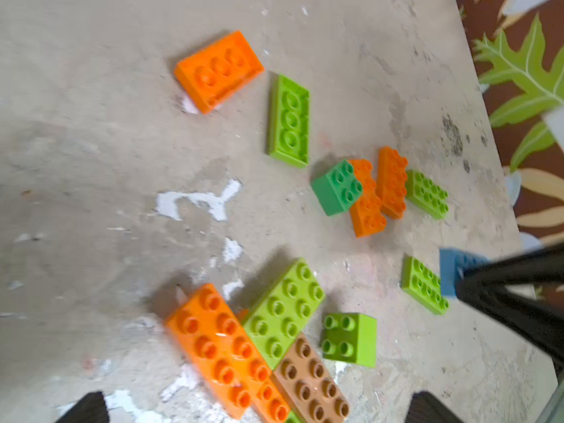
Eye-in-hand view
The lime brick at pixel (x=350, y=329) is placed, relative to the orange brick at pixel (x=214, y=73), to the right in this shot.
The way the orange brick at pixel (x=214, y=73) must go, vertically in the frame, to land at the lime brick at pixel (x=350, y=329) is down.
